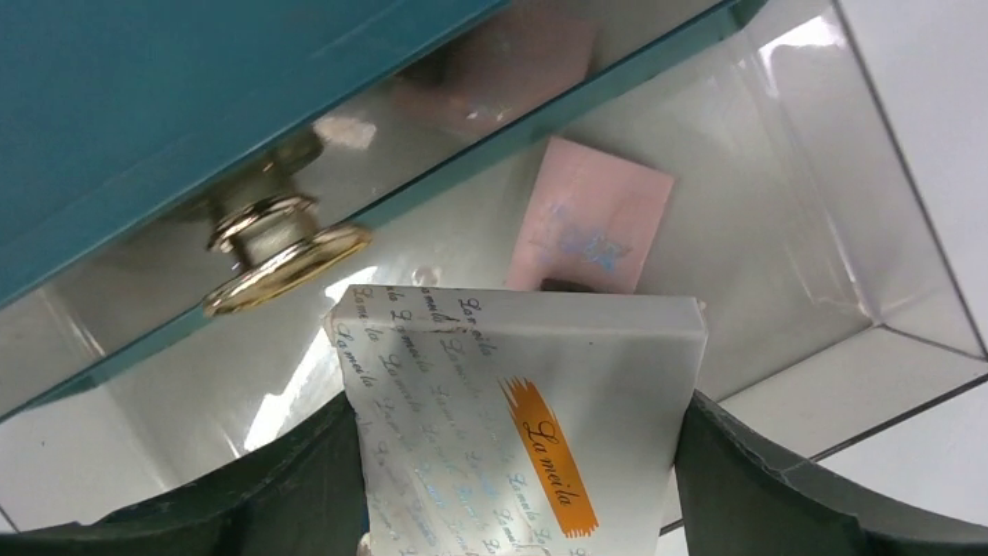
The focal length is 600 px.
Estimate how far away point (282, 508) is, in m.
0.087
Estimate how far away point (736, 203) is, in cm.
25.0
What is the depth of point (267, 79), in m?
0.092
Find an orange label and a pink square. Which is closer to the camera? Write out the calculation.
Orange label: at (540, 431), depth ≈ 12.9 cm
Pink square: at (600, 196), depth ≈ 23.5 cm
Comparison: 12.9 < 23.5
Closer: orange label
